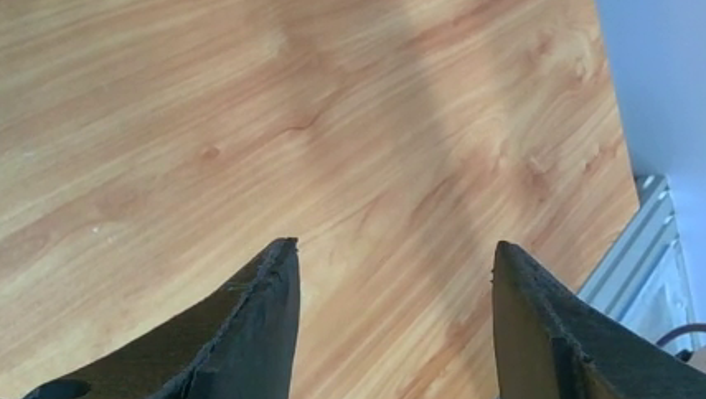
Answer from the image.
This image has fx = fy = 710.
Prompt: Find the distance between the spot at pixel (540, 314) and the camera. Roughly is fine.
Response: 0.10 m

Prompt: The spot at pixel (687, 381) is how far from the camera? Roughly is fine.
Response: 0.08 m

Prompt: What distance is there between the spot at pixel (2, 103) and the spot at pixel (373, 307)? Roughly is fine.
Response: 0.23 m

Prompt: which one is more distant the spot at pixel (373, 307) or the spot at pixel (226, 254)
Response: The spot at pixel (373, 307)

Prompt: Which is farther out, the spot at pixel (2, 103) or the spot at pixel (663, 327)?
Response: The spot at pixel (663, 327)

